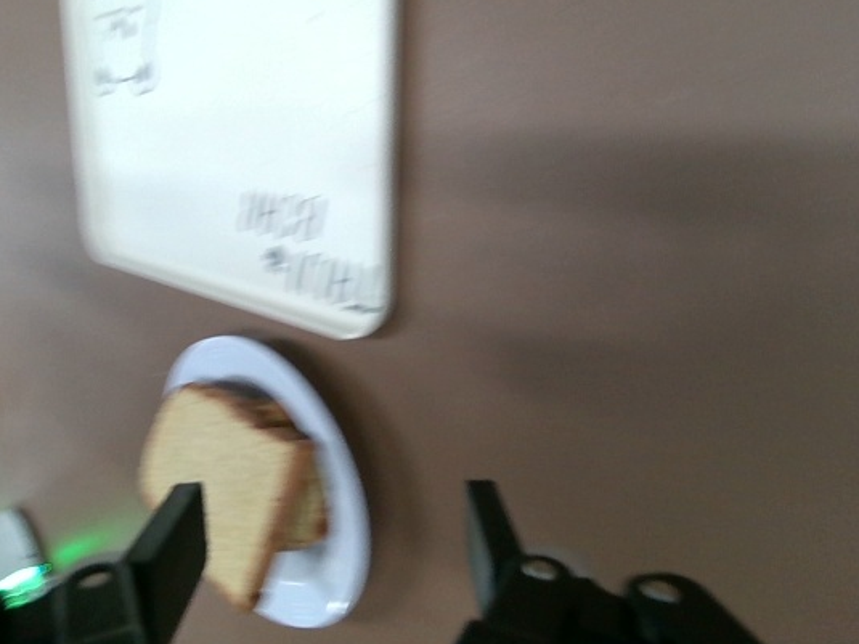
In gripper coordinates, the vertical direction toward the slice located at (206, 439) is down.
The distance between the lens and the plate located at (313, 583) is 44 centimeters.
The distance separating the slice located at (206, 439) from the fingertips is 29 centimeters.
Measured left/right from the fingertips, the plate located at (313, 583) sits 3 centimeters to the left.
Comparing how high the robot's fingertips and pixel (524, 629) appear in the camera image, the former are higher.
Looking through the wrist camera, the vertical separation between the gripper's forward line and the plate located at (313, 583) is 19 centimeters down.
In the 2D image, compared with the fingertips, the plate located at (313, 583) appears lower.
